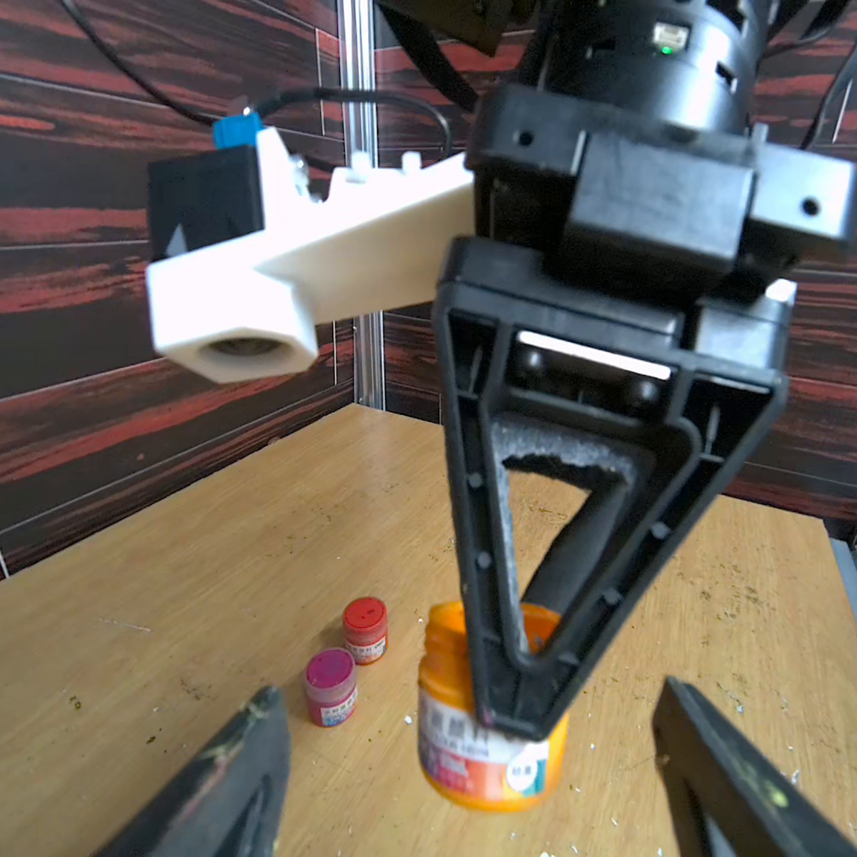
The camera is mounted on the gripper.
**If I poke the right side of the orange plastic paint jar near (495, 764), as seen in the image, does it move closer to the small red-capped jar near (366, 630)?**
yes

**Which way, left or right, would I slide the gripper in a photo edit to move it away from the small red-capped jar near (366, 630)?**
right

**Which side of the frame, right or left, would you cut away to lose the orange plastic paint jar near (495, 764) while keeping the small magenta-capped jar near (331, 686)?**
right

